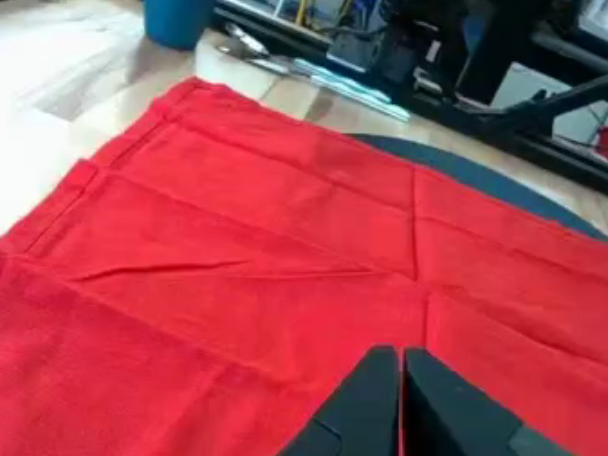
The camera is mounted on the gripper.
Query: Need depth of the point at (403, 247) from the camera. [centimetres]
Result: 42.8 cm
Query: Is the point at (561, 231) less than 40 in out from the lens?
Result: yes
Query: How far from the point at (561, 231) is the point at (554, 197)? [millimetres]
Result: 113 mm
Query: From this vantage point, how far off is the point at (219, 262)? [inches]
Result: 13.2 in
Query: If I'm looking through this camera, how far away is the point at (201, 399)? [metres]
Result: 0.243 m
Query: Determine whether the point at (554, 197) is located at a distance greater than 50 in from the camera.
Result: no
